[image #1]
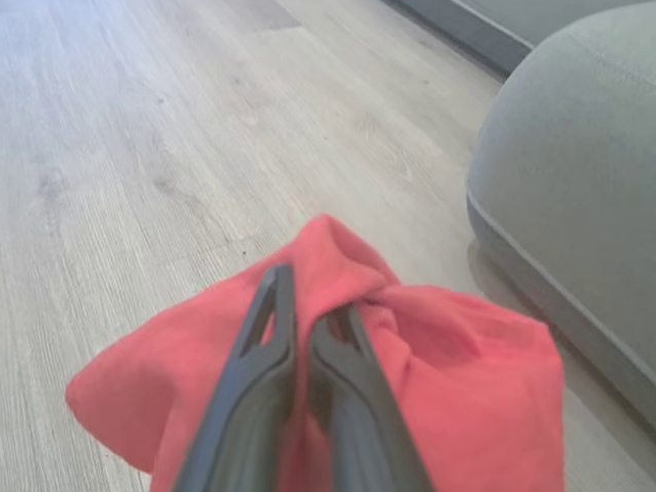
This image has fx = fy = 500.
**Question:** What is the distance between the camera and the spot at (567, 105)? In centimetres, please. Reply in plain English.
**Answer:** Roughly 50.1cm.

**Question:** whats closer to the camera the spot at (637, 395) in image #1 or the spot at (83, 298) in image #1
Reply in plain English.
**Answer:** Looks like the spot at (637, 395) in image #1.

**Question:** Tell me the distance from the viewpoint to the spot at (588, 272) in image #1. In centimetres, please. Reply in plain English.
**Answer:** It's about 52.2cm away.

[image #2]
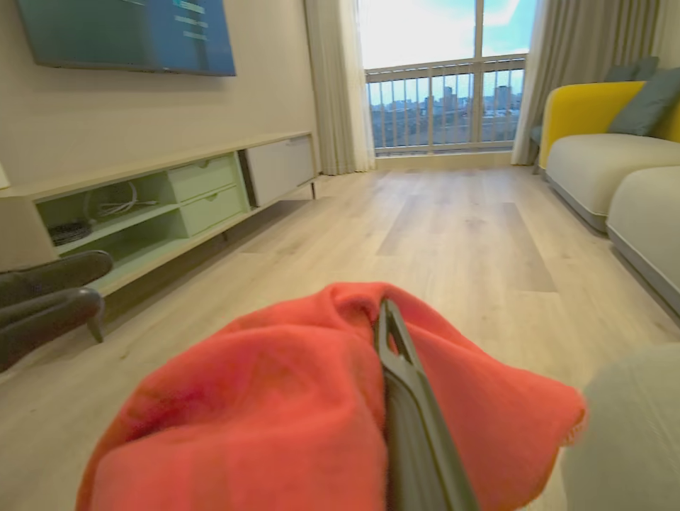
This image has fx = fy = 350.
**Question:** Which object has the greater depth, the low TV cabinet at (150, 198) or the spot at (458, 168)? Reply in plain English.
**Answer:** The spot at (458, 168).

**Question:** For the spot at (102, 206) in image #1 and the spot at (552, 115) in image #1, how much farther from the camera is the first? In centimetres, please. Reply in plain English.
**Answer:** Just about 23.4cm.

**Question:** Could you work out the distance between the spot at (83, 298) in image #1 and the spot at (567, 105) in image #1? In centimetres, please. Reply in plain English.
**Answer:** I get 61.5cm.

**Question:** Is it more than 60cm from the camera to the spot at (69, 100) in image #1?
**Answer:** yes

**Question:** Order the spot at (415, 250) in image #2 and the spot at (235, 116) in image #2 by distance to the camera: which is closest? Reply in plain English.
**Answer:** Closer: the spot at (415, 250) in image #2

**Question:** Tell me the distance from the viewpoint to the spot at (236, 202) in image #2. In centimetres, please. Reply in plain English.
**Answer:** Roughly 193.3cm from the viewpoint.

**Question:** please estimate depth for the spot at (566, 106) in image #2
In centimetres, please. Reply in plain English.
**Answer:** I'd estimate 242.1cm.

